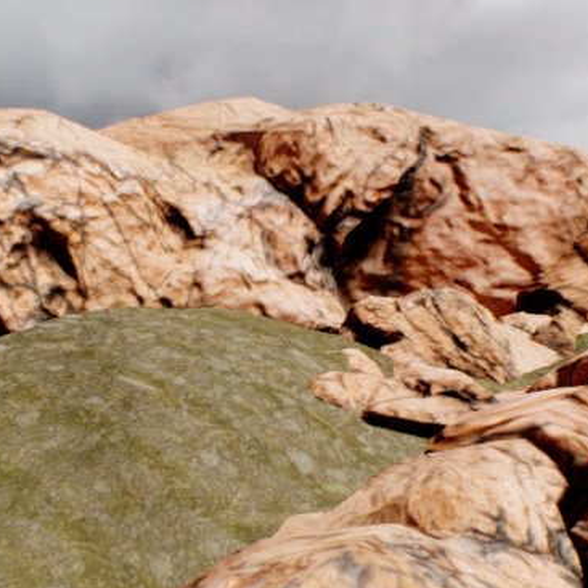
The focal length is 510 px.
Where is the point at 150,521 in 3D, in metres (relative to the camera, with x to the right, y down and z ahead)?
(-3.83, 6.06, 12.93)

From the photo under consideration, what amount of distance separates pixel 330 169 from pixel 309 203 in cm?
276

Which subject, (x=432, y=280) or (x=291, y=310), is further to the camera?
(x=432, y=280)

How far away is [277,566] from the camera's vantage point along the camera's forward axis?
205 inches

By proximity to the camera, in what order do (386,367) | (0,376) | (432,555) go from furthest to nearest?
(386,367) > (0,376) > (432,555)

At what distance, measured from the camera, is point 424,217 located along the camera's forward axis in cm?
4173

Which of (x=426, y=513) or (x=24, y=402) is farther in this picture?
(x=24, y=402)

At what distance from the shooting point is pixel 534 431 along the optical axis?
16.6 m

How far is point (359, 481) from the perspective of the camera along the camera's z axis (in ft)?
53.7

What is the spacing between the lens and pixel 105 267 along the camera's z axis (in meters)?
27.9

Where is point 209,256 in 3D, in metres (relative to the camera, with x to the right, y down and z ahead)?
(-5.56, -2.37, 33.20)

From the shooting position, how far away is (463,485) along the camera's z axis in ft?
40.5

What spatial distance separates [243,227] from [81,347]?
1746 cm

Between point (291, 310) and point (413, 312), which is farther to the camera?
point (291, 310)

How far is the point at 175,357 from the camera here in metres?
21.2

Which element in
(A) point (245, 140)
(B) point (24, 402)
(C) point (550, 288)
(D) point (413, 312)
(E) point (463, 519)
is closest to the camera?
(E) point (463, 519)

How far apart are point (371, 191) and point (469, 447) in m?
26.4

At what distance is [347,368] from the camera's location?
2466cm

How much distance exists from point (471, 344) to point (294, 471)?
15824 mm

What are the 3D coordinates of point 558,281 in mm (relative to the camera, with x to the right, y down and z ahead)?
(18771, -677, 39460)

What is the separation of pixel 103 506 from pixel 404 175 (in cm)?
3496

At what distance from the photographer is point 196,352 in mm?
22133

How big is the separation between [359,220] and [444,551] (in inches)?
1356
